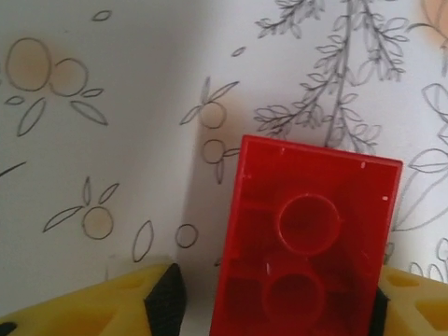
In the left-right direction, how far is the red lego near [304, 260] from the fingers? Give it in cm. -> 0.7 right
vertical offset, wrist-cam image, gripper line to the red lego near [304, 260]
Give it in cm. -> 1.8 up
